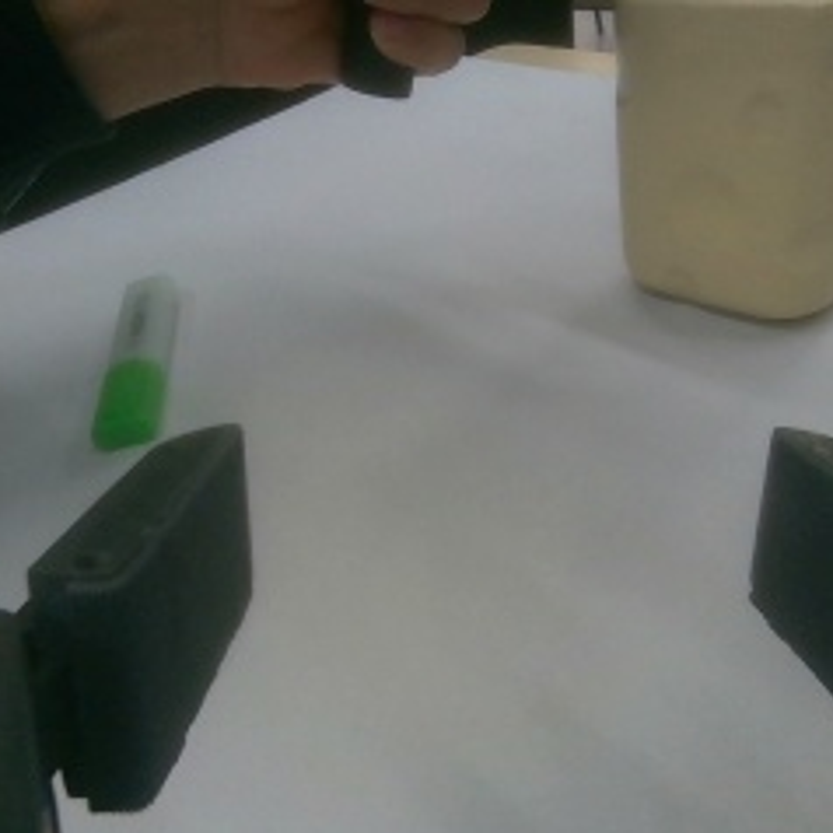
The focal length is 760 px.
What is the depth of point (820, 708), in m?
0.172
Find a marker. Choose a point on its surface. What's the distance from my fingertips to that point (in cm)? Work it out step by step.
Where the fingertips would meet: at (493, 464), depth ~ 11.2 cm
Marker: at (131, 393), depth ~ 30.0 cm
Forward = object depth - fingertip depth = 30.0 - 11.2 = 18.8 cm
Right of the fingertips ~ -12.8 cm
Down from the fingertips ~ -1.7 cm
Distance = sqrt(forward**2 + right**2 + down**2) = sqrt(18.8**2 + (-12.8)**2 + (-1.7)**2) = 22.8 cm
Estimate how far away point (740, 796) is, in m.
0.161
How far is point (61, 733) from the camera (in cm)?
6.8
